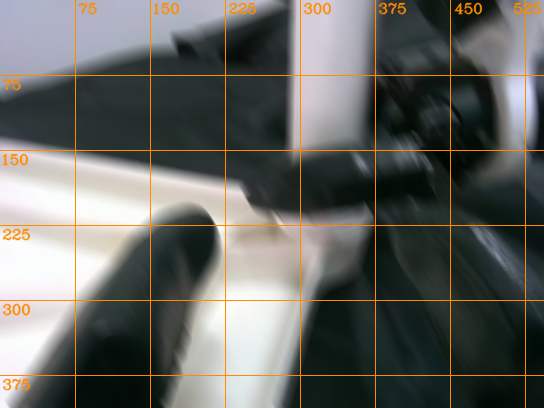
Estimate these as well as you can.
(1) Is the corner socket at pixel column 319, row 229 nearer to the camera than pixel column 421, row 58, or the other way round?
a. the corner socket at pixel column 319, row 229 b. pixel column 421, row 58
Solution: b
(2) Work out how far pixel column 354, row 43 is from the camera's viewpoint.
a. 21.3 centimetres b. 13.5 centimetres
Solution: b
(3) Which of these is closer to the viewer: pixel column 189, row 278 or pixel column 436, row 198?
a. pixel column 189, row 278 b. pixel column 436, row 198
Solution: a
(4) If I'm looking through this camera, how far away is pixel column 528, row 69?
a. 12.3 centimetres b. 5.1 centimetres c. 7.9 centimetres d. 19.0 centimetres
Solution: a
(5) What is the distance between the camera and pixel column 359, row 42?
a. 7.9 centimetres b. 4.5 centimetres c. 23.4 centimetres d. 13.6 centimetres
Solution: d
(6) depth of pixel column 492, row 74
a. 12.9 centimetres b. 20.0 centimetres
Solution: a
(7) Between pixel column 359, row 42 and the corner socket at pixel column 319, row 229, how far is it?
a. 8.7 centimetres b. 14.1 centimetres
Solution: a
